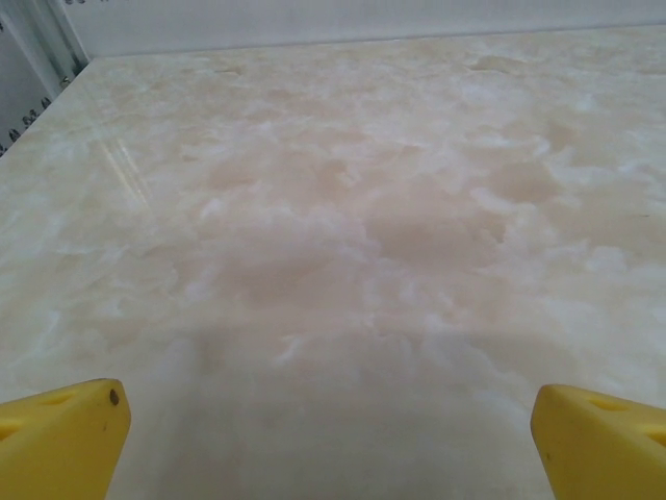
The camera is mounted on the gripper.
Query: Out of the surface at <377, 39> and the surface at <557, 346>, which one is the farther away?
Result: the surface at <377, 39>
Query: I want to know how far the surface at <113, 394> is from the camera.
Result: about 8.9 centimeters
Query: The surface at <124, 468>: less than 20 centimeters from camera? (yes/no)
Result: yes
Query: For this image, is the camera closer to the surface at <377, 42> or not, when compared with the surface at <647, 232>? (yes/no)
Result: no
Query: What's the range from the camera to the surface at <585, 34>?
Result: about 34.2 centimeters
